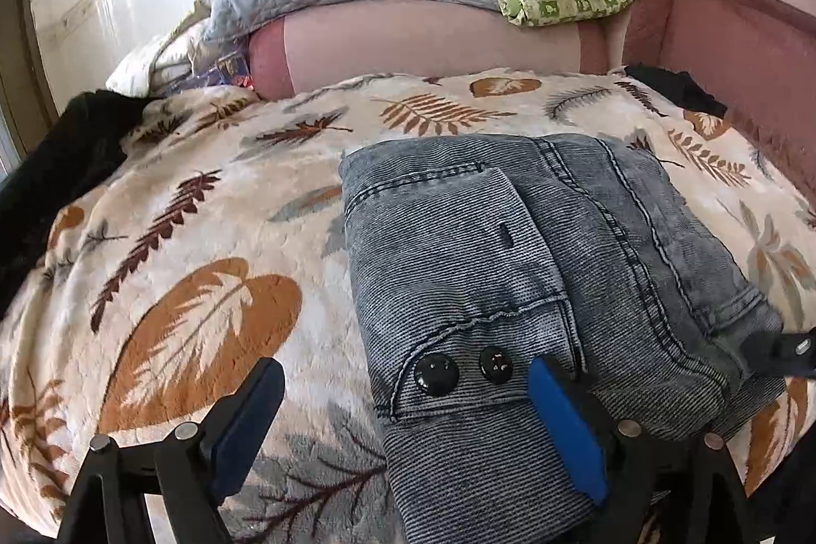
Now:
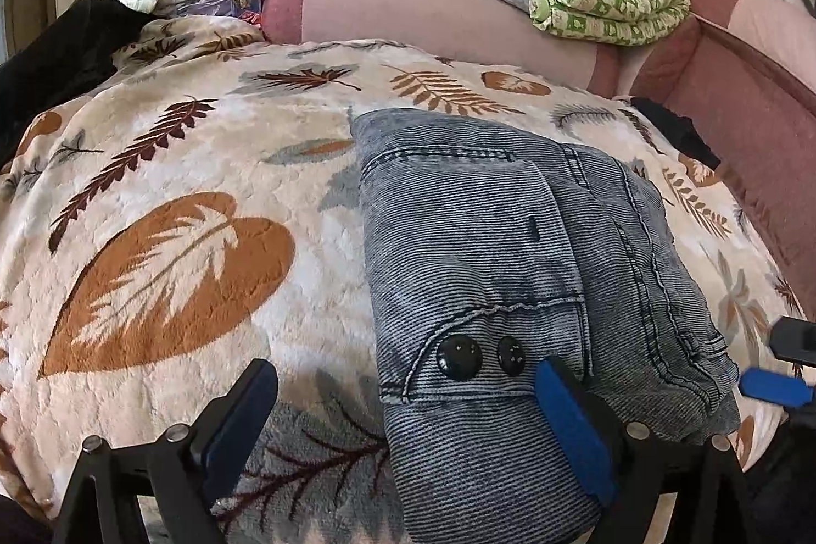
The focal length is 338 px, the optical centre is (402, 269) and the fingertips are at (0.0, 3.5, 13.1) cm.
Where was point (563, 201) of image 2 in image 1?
[534, 199]
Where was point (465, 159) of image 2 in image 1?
[435, 181]
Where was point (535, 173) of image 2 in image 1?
[501, 179]
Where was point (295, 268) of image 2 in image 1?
[303, 315]
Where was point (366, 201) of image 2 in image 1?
[348, 242]
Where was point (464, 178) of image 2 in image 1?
[430, 201]
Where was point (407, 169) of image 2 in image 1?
[379, 205]
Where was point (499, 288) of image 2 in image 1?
[477, 301]
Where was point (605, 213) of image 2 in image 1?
[585, 201]
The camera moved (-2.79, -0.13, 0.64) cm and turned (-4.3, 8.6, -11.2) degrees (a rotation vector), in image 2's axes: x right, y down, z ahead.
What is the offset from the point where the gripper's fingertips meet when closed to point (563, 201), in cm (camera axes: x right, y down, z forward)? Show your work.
Match in image 1: (534, 199)
Lens distortion: too large to triangulate
Depth ≈ 13.9 cm
Right of the camera ≈ 7.3 cm
Down from the camera ≈ -3.1 cm
Offset = (right, down, depth) - fingertips = (7.3, -3.1, 13.9) - (0.0, 3.5, 13.1) = (7.3, -6.6, 0.8) cm
Between the fingers? no
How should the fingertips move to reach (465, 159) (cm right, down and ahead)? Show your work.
Match in image 1: (435, 181)
Lens distortion: small
Corrected for the turn = (435, 181) rotated by (4.3, -8.6, 11.2) degrees = (404, 157)
Disparity in x = 404 - 465 = -61 px
Pixels from centre = 404 - 402 = 2 px
Depth = (focal length * move right - pixels from centre * move ahead) / disparity = (338 * (-2.79) - 2 * 0.64) / (-61) = (-943.02 - 1.28) / (-61) = -944.3 / (-61) = 15.5 cm
Right of the camera ≈ 3.0 cm
Down from the camera ≈ -5.3 cm
Offset = (right, down, depth) - fingertips = (3.0, -5.3, 15.5) - (0.0, 3.5, 13.1) = (3.0, -8.8, 2.4) cm
Between the fingers? no
